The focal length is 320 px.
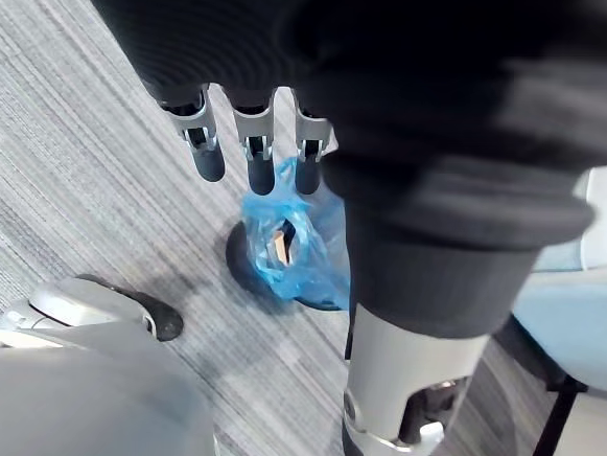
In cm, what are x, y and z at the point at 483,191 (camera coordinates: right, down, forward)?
(3.0, -0.6, 5.1)

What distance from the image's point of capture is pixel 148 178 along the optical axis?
0.562 metres

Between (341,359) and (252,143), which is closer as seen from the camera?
(252,143)

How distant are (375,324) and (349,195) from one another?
3.1 cm

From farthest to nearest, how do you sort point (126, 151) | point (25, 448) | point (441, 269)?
point (126, 151) → point (25, 448) → point (441, 269)

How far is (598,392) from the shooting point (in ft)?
3.056

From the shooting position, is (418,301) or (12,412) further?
(12,412)

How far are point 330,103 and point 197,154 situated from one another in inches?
4.55

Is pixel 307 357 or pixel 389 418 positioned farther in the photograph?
pixel 307 357

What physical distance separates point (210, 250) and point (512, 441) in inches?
37.73

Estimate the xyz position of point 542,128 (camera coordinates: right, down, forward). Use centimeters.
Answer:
(3.6, -1.5, 4.6)

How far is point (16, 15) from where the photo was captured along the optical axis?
1.694 ft

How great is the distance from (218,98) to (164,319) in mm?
415

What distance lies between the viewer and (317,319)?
66.7 centimetres

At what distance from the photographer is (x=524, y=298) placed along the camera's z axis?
776 mm

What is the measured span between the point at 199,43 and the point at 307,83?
2.9 centimetres

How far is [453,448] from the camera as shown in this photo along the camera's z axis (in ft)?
2.419

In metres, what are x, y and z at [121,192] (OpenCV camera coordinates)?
(-0.300, -0.058, 0.544)

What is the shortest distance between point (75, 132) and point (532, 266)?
642 mm

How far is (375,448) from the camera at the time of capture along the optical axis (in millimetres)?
85

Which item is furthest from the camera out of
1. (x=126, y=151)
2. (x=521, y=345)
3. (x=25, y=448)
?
(x=521, y=345)

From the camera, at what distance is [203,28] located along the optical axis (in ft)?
0.227

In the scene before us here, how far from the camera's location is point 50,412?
0.183 meters
